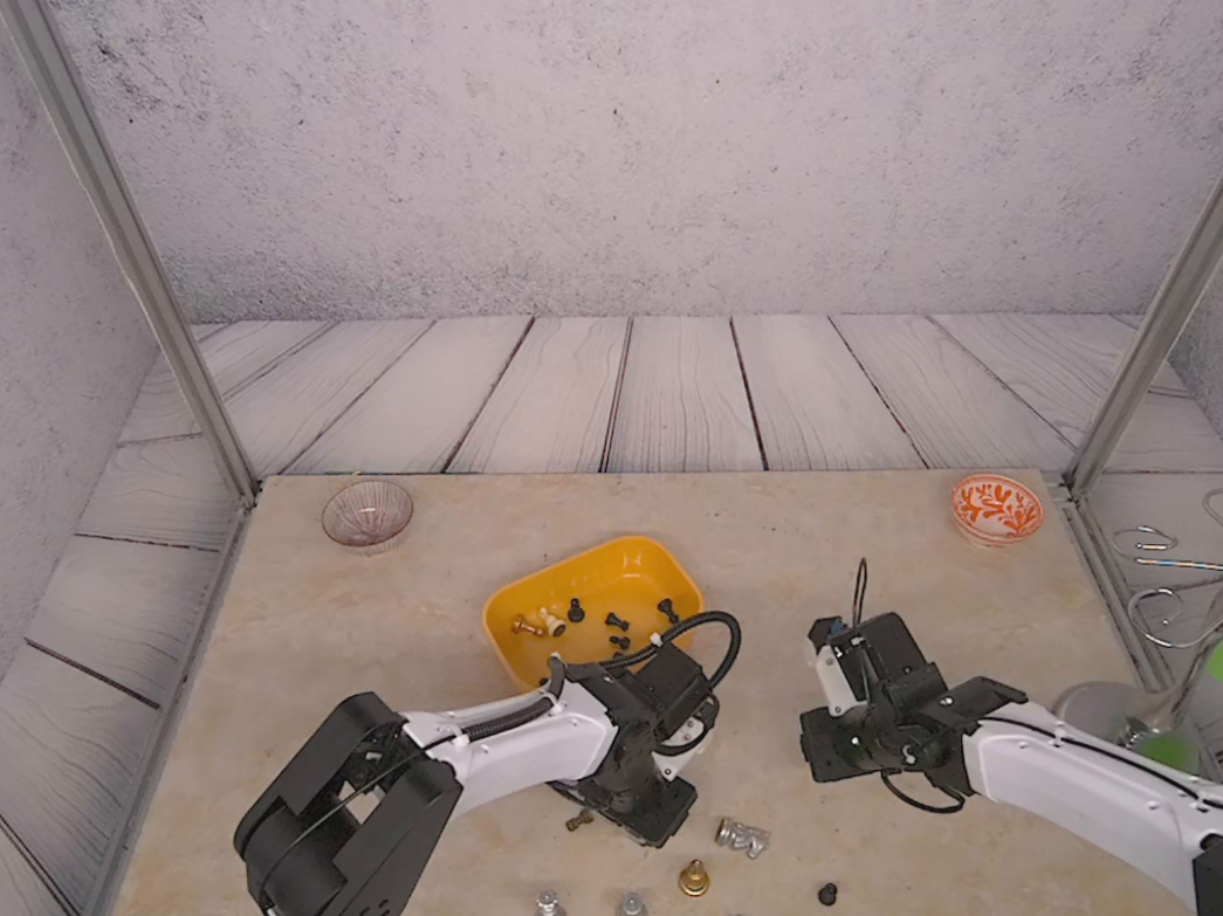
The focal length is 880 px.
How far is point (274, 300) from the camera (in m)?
1.059
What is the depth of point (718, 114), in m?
0.897
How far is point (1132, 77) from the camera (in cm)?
87.3
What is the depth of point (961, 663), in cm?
104.8
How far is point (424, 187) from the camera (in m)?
0.956
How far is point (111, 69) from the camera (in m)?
0.861
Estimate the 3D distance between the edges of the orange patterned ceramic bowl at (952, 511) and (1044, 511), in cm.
11.3
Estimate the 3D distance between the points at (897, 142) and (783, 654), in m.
0.574
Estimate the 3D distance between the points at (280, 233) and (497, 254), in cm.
24.2
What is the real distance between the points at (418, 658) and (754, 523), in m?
0.472
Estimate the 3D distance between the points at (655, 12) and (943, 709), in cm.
67.6
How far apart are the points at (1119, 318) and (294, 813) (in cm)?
108.1
